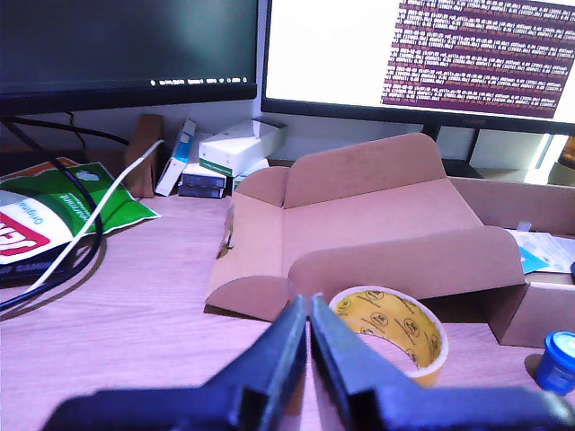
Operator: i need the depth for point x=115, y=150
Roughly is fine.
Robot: Depth: 23 in.
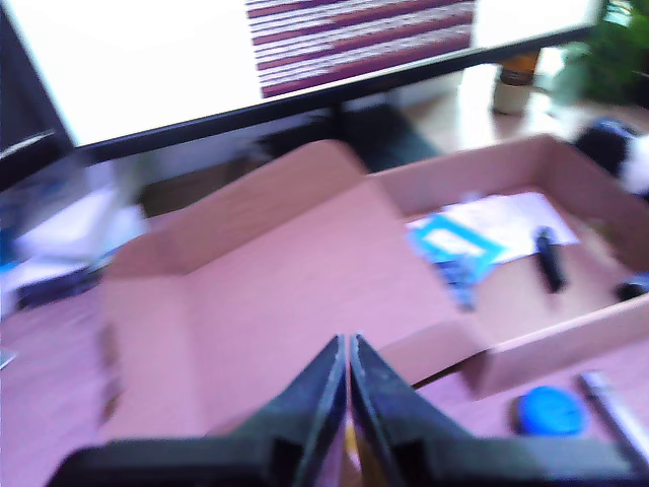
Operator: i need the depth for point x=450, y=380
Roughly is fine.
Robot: Depth: 14 in.
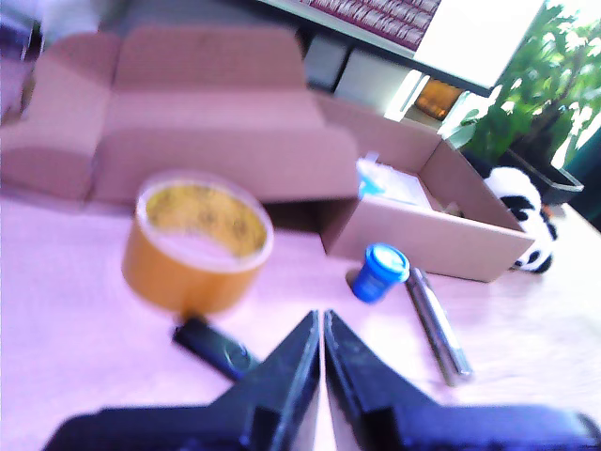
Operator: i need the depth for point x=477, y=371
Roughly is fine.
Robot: Depth: 13 in.
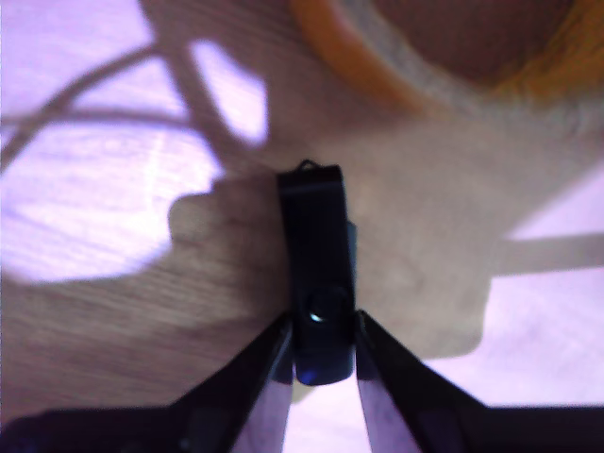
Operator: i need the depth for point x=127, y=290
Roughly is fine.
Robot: Depth: 5 in.
